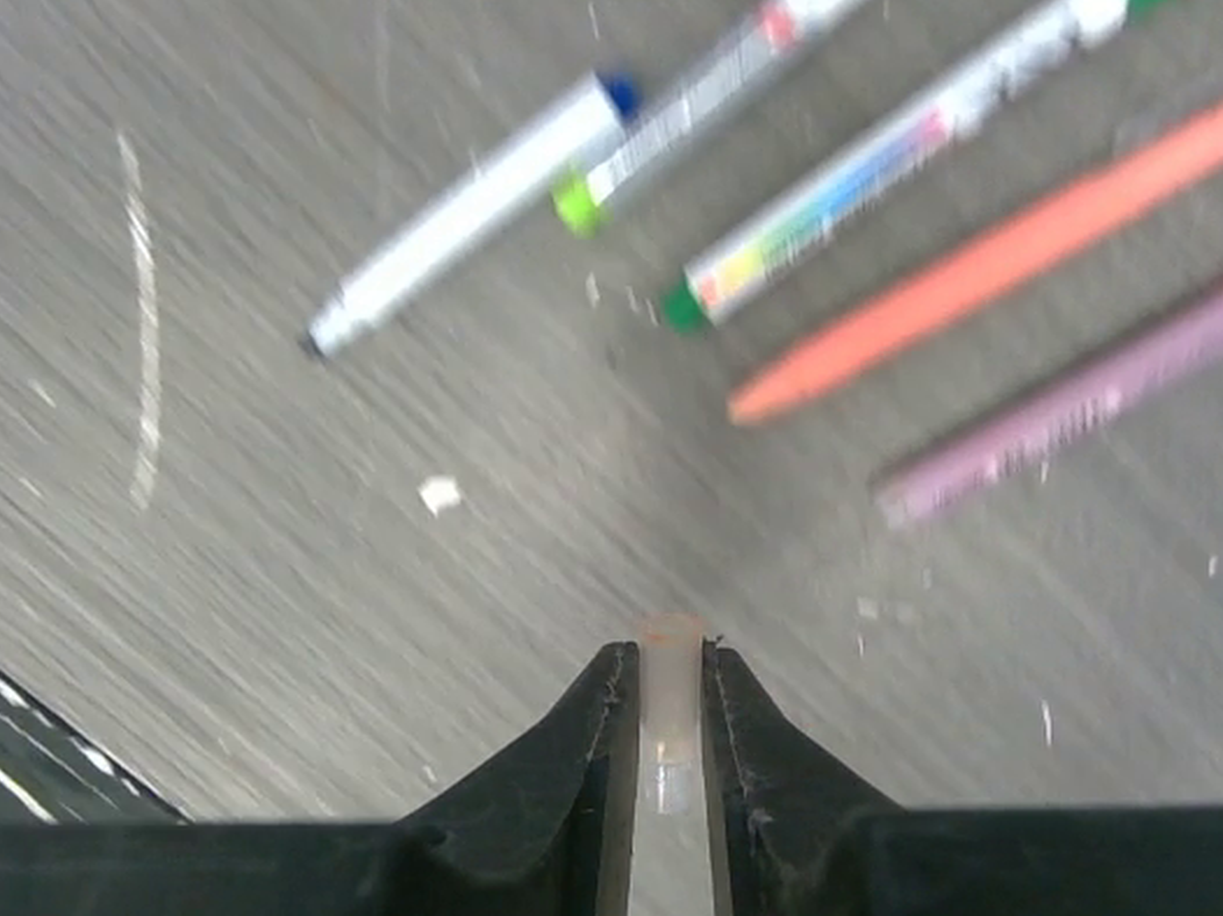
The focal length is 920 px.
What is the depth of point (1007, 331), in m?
0.189
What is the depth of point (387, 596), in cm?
21.4
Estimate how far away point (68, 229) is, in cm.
19.3
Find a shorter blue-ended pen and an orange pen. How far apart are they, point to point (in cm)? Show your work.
Shorter blue-ended pen: at (582, 124), depth ≈ 17.5 cm
Orange pen: at (1124, 189), depth ≈ 17.2 cm
Difference in the image plane ≈ 10.4 cm
Depth difference = 17.5 − 17.2 = 0.3 cm
Straight-line distance = √(difference in the image plane² + depth difference²) = √(10.4² + 0.3²) = 10.4 cm
